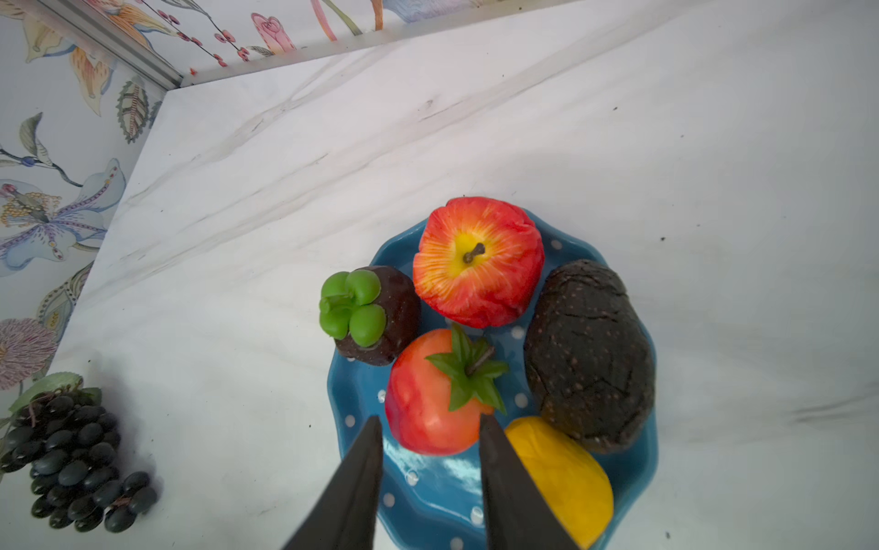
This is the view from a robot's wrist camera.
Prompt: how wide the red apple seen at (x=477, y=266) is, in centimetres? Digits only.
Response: 6.2

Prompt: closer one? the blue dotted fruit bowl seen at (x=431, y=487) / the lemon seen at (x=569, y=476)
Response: lemon

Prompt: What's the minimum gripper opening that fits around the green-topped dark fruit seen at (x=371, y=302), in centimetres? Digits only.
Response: 5.8

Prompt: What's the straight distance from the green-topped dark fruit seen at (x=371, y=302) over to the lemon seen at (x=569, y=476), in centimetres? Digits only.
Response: 12.0

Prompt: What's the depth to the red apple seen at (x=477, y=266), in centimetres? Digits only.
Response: 14.3

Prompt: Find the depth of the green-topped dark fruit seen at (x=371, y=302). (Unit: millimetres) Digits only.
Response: 174

